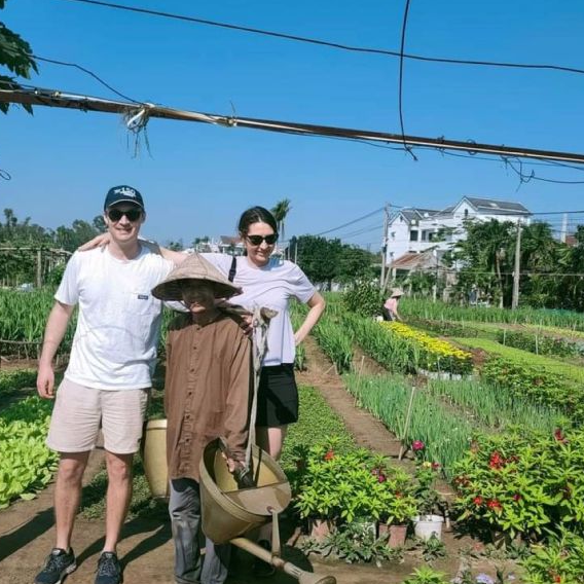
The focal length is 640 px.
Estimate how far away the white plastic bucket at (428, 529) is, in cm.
361.9
